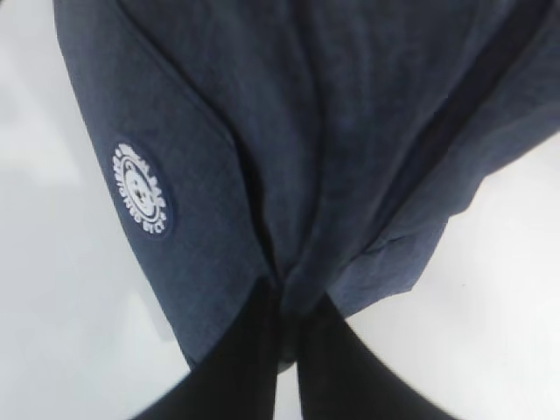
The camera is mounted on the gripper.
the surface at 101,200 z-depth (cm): 24.2
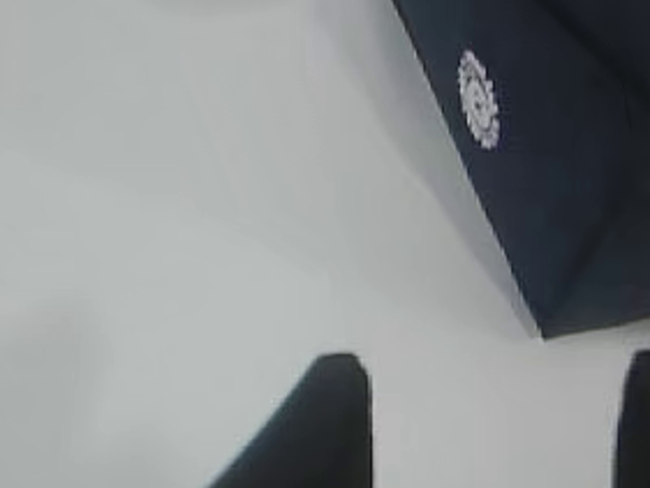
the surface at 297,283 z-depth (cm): 41.6
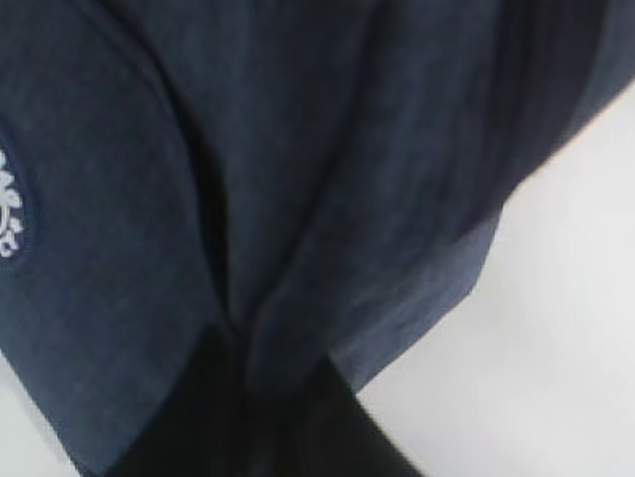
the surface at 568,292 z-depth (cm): 25.3
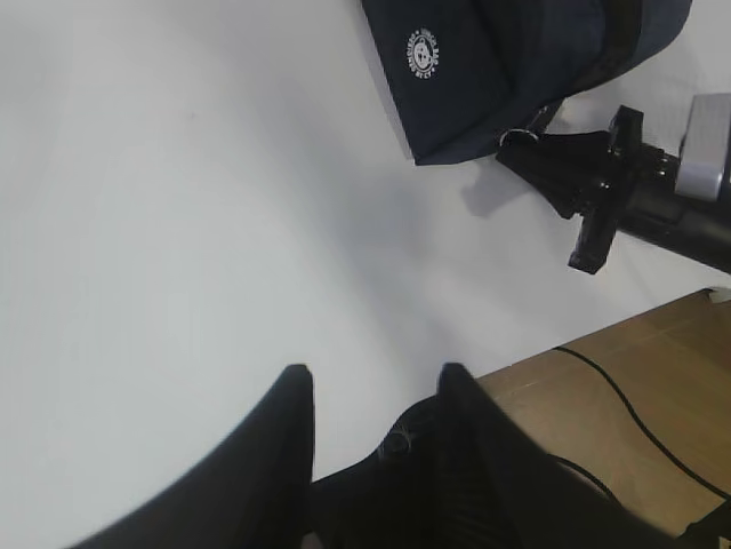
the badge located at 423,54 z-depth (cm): 41.5
